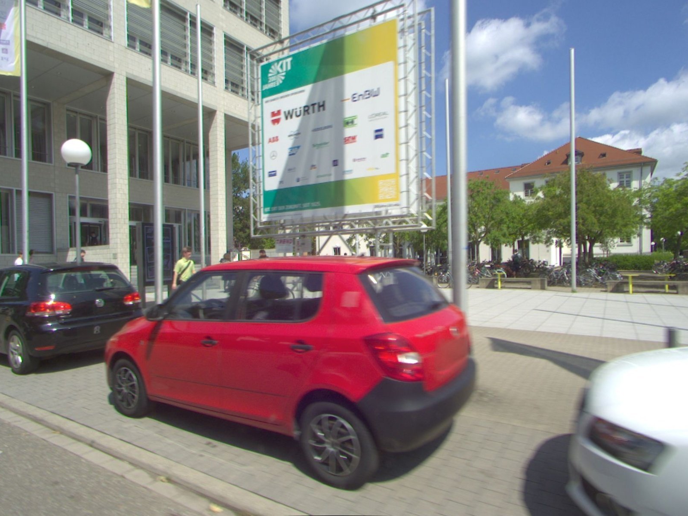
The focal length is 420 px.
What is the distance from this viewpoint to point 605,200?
2067 centimetres

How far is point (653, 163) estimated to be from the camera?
4694 cm

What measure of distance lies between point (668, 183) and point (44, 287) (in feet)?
83.9

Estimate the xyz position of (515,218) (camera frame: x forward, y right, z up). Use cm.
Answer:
(2561, 1028, 228)

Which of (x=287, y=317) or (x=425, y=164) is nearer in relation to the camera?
(x=287, y=317)

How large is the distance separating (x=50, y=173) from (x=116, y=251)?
644cm

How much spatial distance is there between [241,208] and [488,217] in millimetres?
54423

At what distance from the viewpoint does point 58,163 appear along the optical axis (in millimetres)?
20423

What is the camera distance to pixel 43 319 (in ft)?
18.1

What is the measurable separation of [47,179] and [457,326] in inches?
904

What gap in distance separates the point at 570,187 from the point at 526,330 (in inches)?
638

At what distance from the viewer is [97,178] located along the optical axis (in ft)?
72.2

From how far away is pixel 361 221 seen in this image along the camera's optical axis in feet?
23.9

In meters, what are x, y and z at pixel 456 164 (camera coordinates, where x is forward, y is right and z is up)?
(4.53, 1.20, 0.95)

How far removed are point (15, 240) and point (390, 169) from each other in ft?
65.7

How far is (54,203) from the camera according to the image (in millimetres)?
20268

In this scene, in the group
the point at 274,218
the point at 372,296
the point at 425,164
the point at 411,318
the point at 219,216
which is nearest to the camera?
the point at 372,296

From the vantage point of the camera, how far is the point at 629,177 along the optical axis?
2026 inches

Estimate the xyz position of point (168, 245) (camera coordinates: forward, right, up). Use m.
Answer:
(13.62, -5.70, 0.39)

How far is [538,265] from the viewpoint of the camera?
37.4 metres

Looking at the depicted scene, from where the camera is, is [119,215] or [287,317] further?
[119,215]

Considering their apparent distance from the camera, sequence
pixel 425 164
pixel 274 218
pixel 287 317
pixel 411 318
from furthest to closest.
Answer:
pixel 274 218
pixel 425 164
pixel 287 317
pixel 411 318

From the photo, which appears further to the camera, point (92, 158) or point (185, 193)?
point (185, 193)
